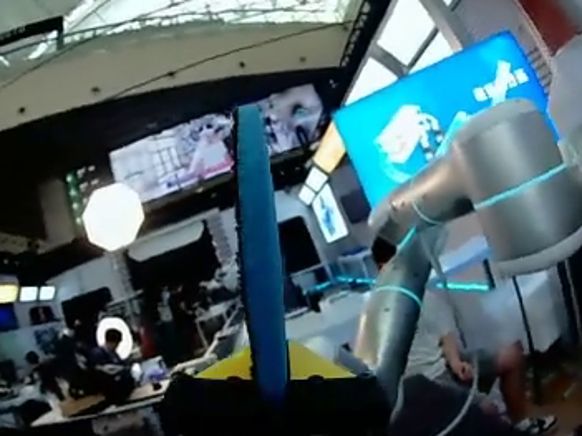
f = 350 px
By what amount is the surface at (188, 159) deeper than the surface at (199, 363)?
3.69 m
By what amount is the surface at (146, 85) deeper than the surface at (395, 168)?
3.55 m
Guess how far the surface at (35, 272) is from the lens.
5.46 m
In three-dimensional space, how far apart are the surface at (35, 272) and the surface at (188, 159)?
3.82 m
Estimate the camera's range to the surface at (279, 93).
6.35 m
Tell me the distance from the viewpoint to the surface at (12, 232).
5.21 m
